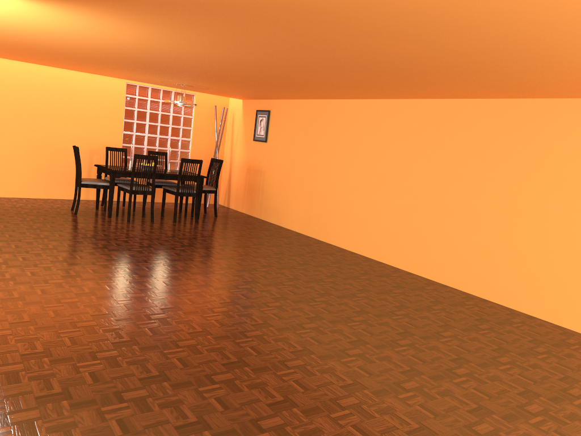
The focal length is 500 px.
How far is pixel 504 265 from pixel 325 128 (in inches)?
111

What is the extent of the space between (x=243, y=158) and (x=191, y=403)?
591 centimetres

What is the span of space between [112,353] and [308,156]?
434cm

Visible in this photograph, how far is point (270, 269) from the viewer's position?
4508 millimetres

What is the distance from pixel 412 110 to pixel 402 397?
11.0ft

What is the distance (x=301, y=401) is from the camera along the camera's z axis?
224 centimetres

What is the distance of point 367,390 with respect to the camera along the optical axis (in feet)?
7.94

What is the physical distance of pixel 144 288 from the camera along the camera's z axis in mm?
3560

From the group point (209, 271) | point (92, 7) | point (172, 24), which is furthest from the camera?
point (209, 271)

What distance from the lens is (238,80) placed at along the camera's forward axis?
5.26 m

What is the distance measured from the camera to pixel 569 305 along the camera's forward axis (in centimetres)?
379

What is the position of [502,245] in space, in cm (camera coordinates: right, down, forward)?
(179, 23, 424)

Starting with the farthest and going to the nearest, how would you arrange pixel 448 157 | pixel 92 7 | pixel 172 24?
pixel 448 157 → pixel 172 24 → pixel 92 7

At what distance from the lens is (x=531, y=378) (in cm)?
280

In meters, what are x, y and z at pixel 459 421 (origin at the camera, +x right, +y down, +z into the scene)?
(0.75, 0.90, 2.24)

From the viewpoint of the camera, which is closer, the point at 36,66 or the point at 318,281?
the point at 318,281

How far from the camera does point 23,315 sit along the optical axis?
9.25 ft

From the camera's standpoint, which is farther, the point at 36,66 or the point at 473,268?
the point at 36,66

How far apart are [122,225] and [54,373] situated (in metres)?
3.58

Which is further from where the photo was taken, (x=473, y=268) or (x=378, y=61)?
(x=473, y=268)

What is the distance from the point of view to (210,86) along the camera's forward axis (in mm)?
6233

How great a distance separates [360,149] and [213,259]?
85.0 inches

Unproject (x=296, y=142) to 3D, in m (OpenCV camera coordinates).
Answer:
(0.08, -0.99, 6.65)
